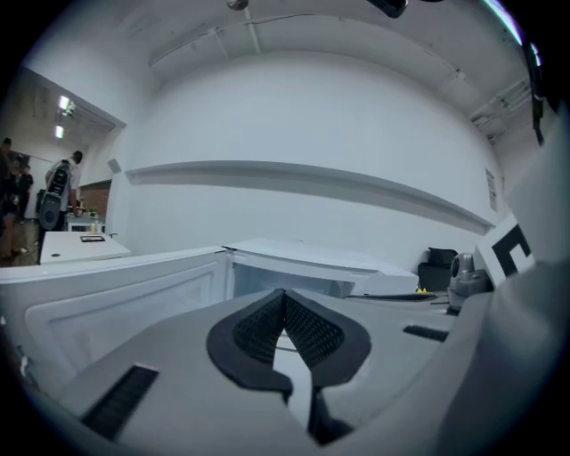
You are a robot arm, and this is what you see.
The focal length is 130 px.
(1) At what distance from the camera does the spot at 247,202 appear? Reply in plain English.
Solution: The spot at 247,202 is at a depth of 103.3 cm.
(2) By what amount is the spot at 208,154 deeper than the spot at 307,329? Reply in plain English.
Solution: The offset in depth of the spot at 208,154 relative to the spot at 307,329 is 84.8 cm.
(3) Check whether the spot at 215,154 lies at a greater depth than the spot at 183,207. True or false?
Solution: False
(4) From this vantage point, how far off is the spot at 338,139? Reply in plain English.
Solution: The z-distance from the camera to the spot at 338,139 is 81.7 cm.
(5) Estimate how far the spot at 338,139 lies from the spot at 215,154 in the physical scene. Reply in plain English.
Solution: The segment joining the spot at 215,154 and the spot at 338,139 has a length of 92.8 cm.
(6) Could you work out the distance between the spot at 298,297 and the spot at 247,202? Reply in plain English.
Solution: As the crow flies, the spot at 298,297 to the spot at 247,202 is 101.9 cm.
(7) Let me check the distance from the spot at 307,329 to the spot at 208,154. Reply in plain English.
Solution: The actual distance between the spot at 307,329 and the spot at 208,154 is close to 123.7 cm.
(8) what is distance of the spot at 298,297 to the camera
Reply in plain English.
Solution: Seen from the camera, the spot at 298,297 lies at a depth of 9.3 cm.
